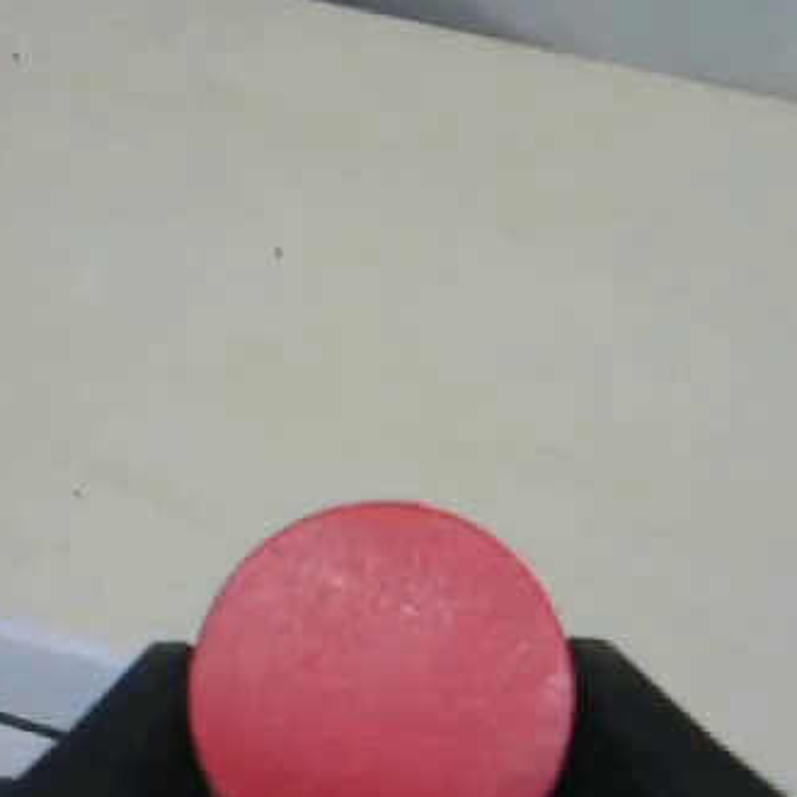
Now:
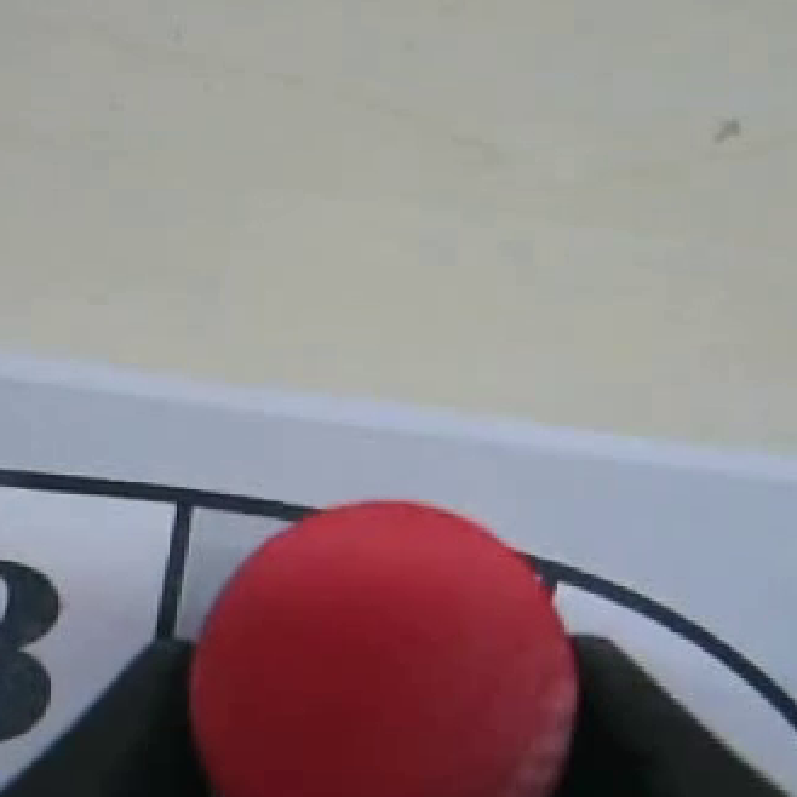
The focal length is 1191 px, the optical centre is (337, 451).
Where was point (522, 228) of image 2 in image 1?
[755, 699]
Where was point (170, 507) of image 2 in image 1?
out of view
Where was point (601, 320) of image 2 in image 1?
out of view
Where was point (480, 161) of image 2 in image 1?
[729, 650]
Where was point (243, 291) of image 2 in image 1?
hidden
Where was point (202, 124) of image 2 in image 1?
[555, 604]
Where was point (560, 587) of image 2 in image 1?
out of view
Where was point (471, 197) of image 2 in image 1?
[722, 673]
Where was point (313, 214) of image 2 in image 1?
hidden
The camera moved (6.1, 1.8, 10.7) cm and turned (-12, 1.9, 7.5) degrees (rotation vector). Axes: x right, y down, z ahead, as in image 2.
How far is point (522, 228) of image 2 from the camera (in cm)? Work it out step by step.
Same point in image 1: (755, 699)
Lens distortion: small
With the camera's turn undone = (755, 699) rotated by (12, -1.9, -7.5) degrees = (717, 393)
Disparity in x = 717 - 522 = 195 px
Pixels from centre = 717 - 337 = 380 px
Depth = (focal length × move right - pixels from centre × move ahead) / disparity = (1191 × 6.1 - 380 × 10.7) / 195 = (7265.1 - 4066) / 195 = 3199.1 / 195 = 16.4 cm
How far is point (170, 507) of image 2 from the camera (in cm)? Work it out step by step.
Same point in image 1: out of view, so can't triangulate
Depth by eye ≈ 15.9 cm
